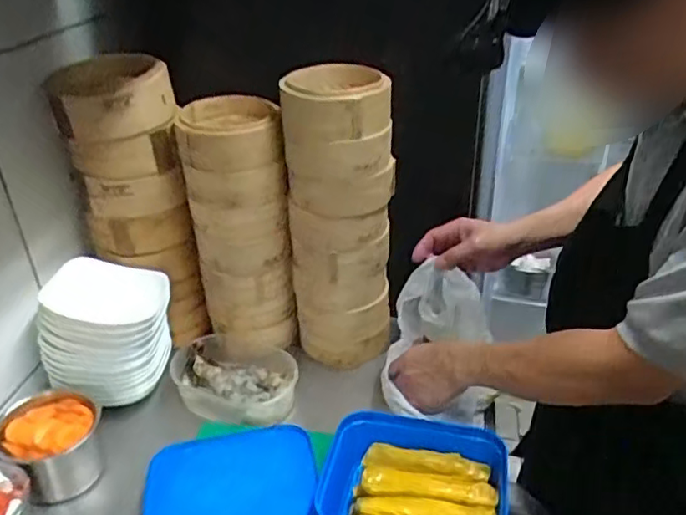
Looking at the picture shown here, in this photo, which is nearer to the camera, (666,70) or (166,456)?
(166,456)

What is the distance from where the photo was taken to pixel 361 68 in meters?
0.847

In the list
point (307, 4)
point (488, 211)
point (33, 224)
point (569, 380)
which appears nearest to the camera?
point (569, 380)

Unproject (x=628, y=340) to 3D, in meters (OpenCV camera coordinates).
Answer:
(0.286, 0.083, 0.603)

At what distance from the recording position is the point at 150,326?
83.0cm

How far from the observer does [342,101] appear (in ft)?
2.456

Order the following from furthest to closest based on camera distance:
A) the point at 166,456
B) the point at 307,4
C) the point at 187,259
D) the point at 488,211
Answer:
the point at 488,211 > the point at 187,259 > the point at 166,456 > the point at 307,4

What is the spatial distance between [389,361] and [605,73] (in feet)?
1.645

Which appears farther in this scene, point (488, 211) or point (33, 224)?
point (488, 211)

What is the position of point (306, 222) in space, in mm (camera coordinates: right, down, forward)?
(-51, -48, 853)

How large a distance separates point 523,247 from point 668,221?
303mm

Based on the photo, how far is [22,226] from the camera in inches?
33.89

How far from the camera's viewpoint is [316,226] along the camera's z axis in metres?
0.839

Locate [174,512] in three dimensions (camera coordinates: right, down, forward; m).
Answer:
(-0.196, 0.298, 0.721)

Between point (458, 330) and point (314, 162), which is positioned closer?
point (314, 162)

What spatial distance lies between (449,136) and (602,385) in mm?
620

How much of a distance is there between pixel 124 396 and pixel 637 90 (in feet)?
2.914

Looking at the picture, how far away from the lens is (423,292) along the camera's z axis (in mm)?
903

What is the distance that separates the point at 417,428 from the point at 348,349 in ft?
0.791

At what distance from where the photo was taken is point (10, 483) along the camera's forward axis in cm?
72.5

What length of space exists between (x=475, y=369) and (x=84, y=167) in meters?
0.605

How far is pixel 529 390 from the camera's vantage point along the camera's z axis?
70.0 cm

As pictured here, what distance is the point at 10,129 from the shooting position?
868mm
